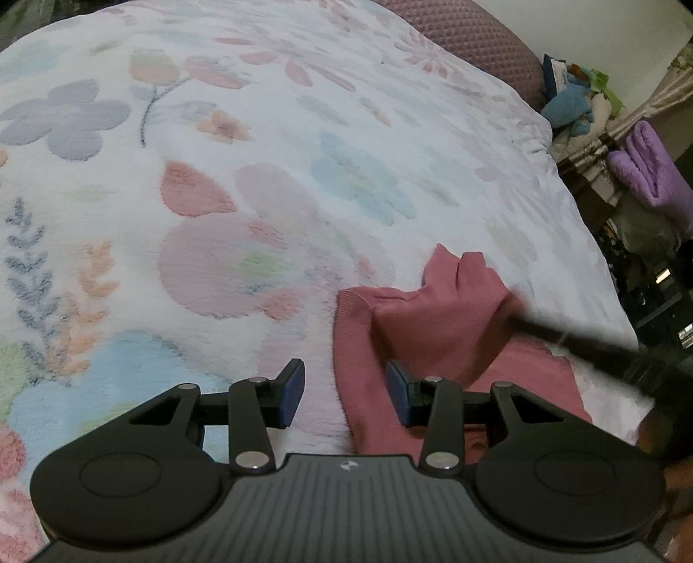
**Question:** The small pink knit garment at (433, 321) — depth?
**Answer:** 8.7 inches

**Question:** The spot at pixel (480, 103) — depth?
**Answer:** 46.8 inches

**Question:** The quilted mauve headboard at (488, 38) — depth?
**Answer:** 50.0 inches

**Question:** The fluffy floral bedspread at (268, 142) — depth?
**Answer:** 13.4 inches

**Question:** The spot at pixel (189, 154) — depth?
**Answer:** 10.6 inches

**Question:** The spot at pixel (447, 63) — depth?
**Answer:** 46.5 inches

